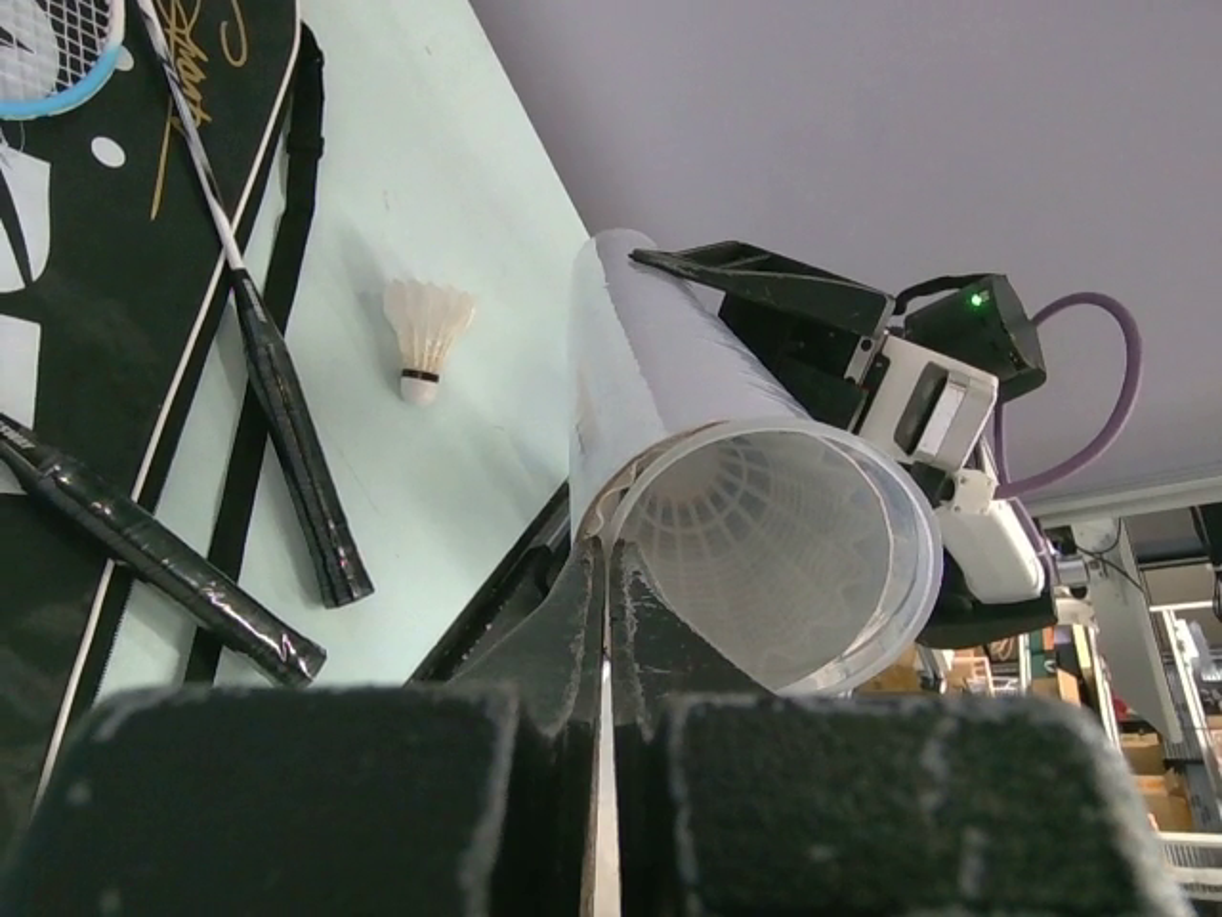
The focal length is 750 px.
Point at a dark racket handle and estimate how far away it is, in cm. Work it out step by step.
Location: (52, 476)
Endpoints: (136, 573), (168, 531)
Size in pixels = √((168 − 136)² + (573 − 531)²) = 53 px
Real size ≈ 2.4 cm
Depth = focal length × real size / size in pixels = 750 × 2.4 / 53 = 34.0 cm
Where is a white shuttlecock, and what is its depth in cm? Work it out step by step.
Location: (430, 316)
Endpoints: (428, 283), (428, 402)
Size in pixels = 402 − 283 = 119 px
Real size ≈ 8.3 cm
Depth = focal length × real size / size in pixels = 750 × 8.3 / 119 = 52.3 cm
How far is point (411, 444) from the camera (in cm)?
53.9
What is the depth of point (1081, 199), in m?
0.68
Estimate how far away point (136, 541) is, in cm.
34.8
